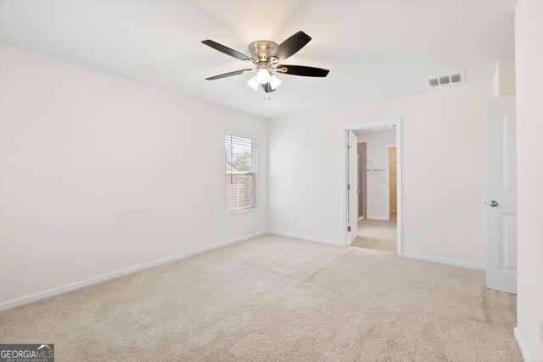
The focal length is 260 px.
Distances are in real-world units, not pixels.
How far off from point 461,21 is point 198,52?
2.32m

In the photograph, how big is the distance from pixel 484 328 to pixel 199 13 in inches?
131

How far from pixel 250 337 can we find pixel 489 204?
2736mm

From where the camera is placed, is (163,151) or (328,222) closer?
(163,151)

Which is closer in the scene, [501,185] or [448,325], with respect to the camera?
[448,325]

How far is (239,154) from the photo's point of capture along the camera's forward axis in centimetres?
499

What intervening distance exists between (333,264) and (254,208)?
7.03 feet

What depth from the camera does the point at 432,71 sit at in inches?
122

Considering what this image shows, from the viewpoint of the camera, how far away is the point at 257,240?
5.05 m

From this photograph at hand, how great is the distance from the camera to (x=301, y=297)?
8.72 feet

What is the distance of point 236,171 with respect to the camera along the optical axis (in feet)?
16.2

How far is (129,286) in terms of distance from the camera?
9.77 ft

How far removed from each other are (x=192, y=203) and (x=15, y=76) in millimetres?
2431

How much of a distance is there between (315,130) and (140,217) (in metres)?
3.32

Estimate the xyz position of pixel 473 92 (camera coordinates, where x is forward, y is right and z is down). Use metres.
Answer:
(3.50, 2.70, -1.18)

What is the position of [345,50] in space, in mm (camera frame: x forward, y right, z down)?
(2578, 732, -1288)

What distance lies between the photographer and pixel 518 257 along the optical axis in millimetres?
1864

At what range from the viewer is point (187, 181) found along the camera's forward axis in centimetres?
407

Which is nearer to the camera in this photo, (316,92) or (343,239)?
(316,92)

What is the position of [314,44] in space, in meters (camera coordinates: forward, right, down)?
(2.47, 0.40, -1.29)

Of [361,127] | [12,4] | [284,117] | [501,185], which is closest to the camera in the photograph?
[12,4]

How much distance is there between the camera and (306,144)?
16.7 ft

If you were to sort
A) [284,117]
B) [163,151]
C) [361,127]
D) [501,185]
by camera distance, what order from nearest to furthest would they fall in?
[501,185] → [163,151] → [361,127] → [284,117]
